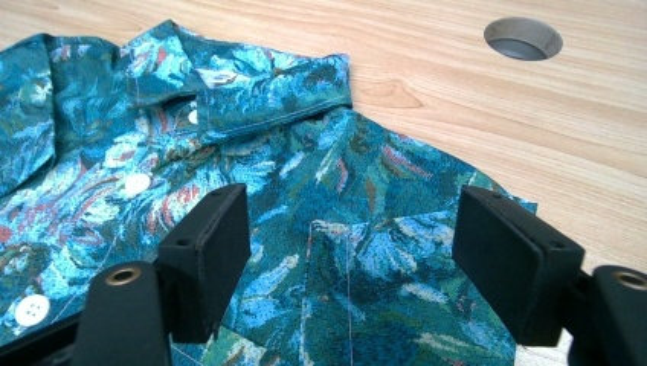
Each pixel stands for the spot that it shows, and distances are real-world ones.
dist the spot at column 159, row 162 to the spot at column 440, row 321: 6.2 inches
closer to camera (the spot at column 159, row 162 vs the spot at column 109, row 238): the spot at column 109, row 238
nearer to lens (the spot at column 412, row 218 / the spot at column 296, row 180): the spot at column 412, row 218
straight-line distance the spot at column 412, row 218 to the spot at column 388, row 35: 6.0 inches
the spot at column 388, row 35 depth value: 9.4 inches
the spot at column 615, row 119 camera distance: 7.2 inches
